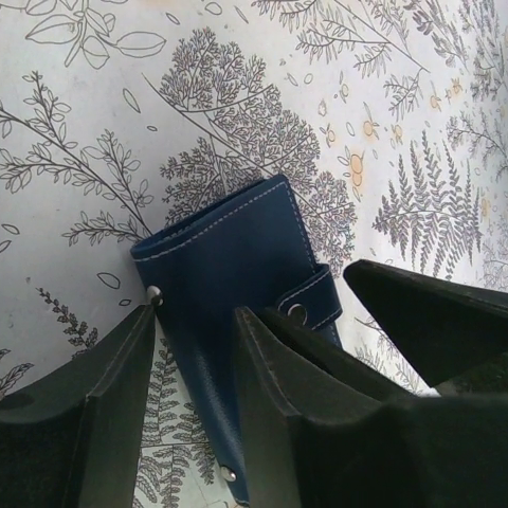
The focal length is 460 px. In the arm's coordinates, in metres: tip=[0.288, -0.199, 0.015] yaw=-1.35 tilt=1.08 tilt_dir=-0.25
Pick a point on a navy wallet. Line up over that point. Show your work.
Navy wallet: at (230, 259)
Spot straight below the gripper: (192, 316)
Gap right in the picture ≈ 0.015 m
Gap up in the picture ≈ 0.018 m
Picture right, in the arm's axes = (cos(yaw), sin(yaw)) = (cos(-1.35), sin(-1.35)) = (0.219, -0.976)
Picture up, in the arm's axes = (-sin(yaw), cos(yaw)) = (0.976, 0.219)
Move = gap right * picture right + gap up * picture up = 0.015 * (0.219, -0.976) + 0.018 * (0.976, 0.219) = (0.021, -0.011) m
Goal = tip + move = (0.288, -0.199) + (0.021, -0.011) = (0.309, -0.210) m
Distance to move = sqrt(0.021^2 + (-0.011)^2) = 0.024 m
Lined up already (within 0.02 m)? 0.024 >= 0.02, so no
